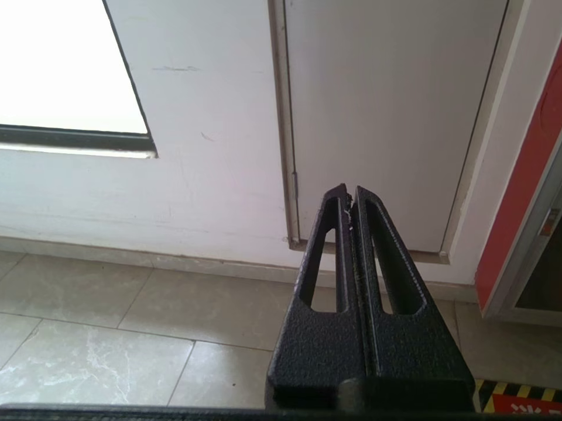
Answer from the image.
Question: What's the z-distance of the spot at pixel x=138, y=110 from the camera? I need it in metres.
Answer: 1.26 m.

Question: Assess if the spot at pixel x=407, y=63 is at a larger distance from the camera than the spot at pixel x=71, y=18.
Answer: No.

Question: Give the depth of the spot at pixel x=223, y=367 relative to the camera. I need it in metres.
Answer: 1.28 m.

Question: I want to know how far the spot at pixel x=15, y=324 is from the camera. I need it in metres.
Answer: 1.53 m.

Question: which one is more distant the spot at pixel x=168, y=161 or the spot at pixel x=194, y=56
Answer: The spot at pixel x=168, y=161.

